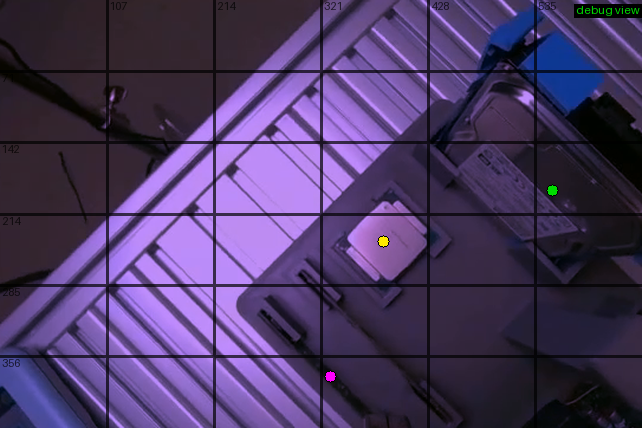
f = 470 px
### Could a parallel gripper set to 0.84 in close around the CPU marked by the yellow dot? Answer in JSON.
{"result": false}

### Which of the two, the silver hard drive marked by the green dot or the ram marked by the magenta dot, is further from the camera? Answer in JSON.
{"result": "ram"}

